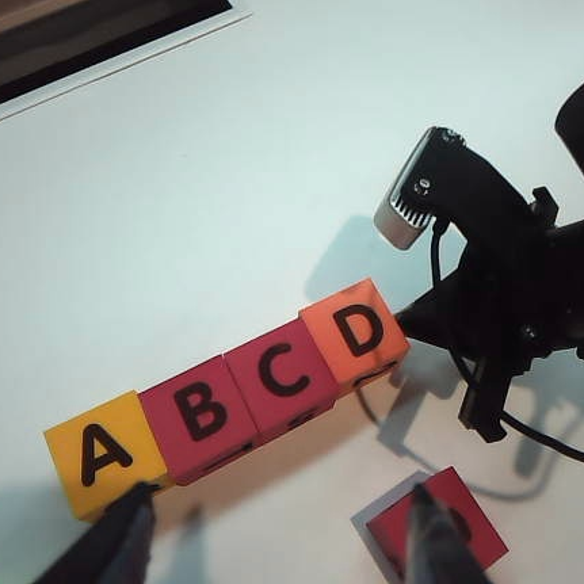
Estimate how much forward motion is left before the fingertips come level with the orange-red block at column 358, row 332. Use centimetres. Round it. 24 cm
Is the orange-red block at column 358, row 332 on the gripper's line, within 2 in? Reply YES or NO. NO
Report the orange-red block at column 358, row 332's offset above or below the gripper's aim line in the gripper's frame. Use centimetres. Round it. down: 14 cm
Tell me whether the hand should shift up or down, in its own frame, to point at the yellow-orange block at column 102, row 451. down
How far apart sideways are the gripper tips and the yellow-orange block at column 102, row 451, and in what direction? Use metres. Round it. left: 0.12 m
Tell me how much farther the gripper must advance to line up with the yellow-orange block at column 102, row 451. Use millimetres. 172 mm
